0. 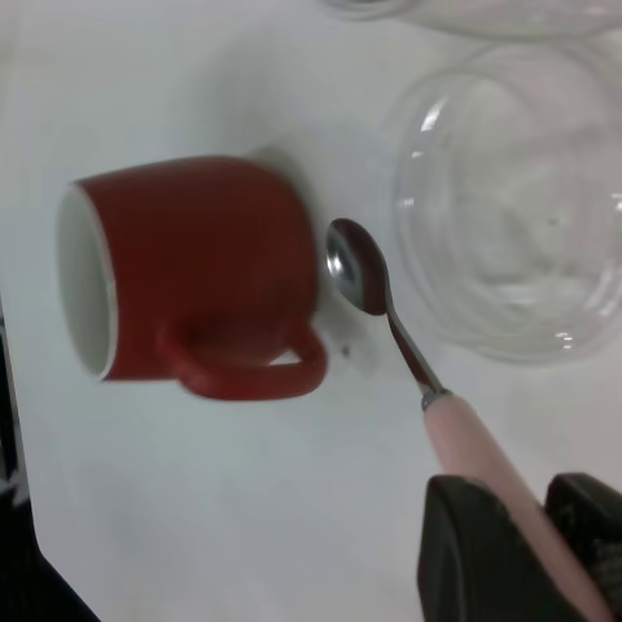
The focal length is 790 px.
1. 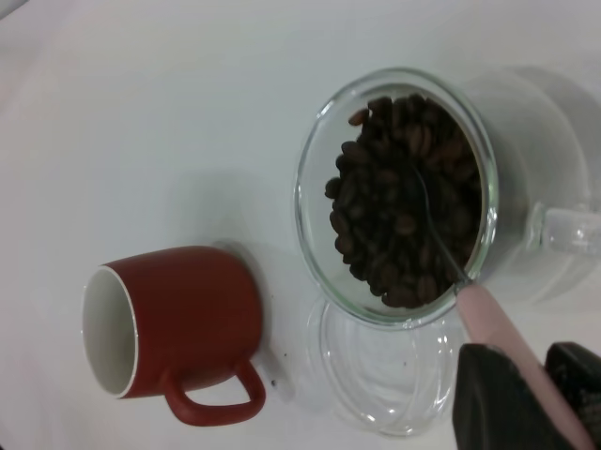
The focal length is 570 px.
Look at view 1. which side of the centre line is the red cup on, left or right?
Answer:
left
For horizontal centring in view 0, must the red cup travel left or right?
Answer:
right
